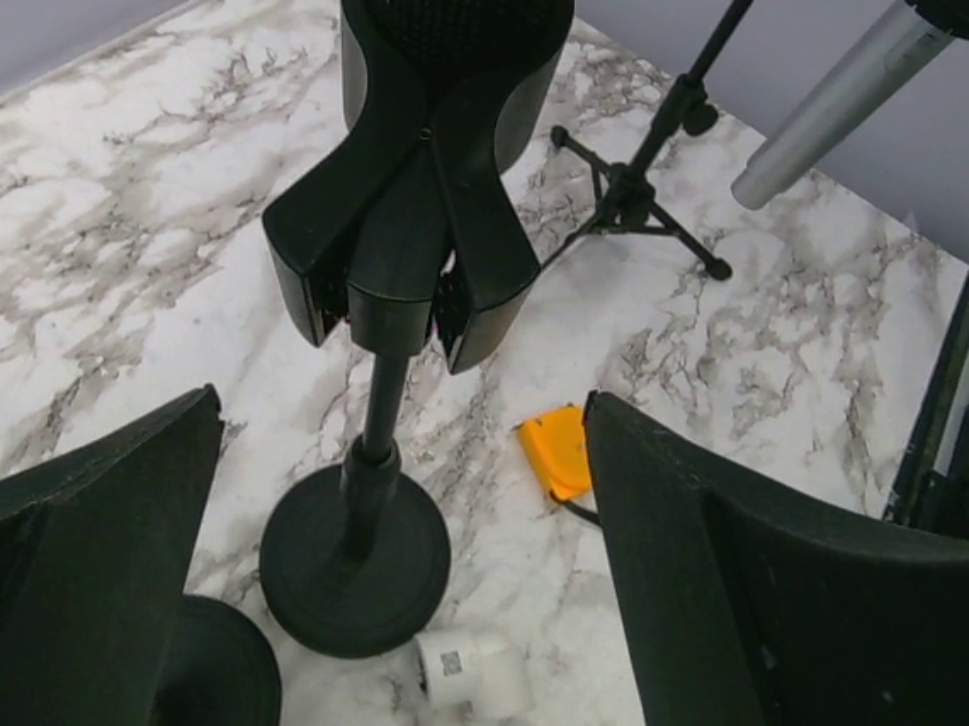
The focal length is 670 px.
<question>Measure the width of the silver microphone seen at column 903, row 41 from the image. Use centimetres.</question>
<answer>3.1 cm</answer>
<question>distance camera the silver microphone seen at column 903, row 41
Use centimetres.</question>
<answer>32.0 cm</answer>
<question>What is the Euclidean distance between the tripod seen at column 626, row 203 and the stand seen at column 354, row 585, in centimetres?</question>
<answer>32.6 cm</answer>
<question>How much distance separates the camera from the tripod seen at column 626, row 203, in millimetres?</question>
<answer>494 mm</answer>
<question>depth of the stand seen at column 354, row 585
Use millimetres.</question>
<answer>367 mm</answer>
